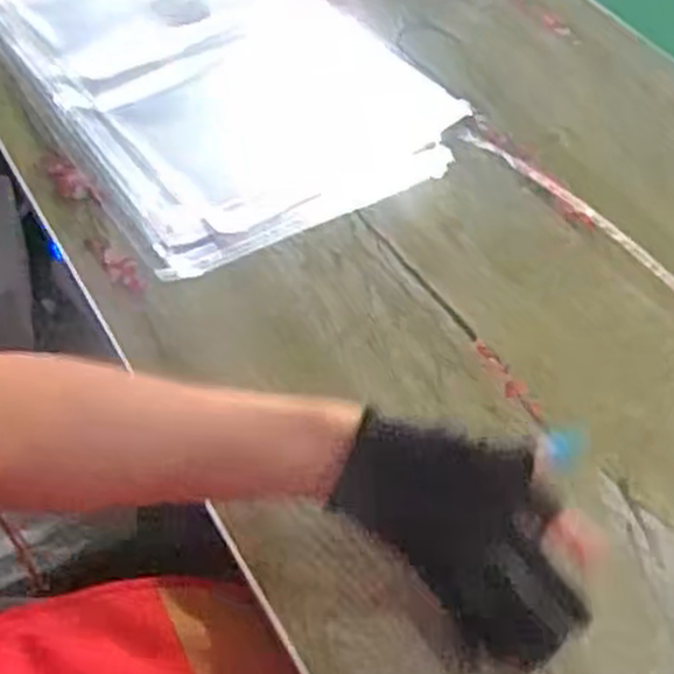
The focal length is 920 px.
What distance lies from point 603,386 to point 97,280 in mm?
360

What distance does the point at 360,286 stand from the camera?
65.8 cm

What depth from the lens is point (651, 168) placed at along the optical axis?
0.777 metres

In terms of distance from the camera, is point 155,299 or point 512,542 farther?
point 155,299

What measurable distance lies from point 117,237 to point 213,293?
0.307 feet

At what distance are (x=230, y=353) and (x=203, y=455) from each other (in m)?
0.180

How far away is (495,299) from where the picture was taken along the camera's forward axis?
0.657 meters

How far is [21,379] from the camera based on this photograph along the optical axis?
460 mm

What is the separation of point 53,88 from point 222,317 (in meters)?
0.278

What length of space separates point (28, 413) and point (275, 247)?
0.264 metres

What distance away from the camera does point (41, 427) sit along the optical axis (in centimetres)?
46.6

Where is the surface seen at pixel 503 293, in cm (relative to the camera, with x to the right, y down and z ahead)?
(11.9, -3.1, 65.9)

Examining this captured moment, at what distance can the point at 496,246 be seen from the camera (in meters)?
0.692

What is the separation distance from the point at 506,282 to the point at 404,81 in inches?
9.79

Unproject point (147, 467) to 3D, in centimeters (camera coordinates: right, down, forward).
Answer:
(-9.7, 6.7, 47.6)

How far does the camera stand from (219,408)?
47.5 centimetres

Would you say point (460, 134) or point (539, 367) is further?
point (460, 134)

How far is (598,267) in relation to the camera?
690 mm

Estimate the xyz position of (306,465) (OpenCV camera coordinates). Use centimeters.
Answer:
(-1.6, 6.6, 47.9)

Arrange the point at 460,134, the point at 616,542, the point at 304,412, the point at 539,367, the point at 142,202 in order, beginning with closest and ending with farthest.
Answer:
the point at 304,412, the point at 616,542, the point at 539,367, the point at 142,202, the point at 460,134

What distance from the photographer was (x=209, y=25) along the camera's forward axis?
876 millimetres

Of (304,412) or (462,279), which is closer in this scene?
(304,412)

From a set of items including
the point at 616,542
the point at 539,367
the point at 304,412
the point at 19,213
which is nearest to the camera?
the point at 304,412
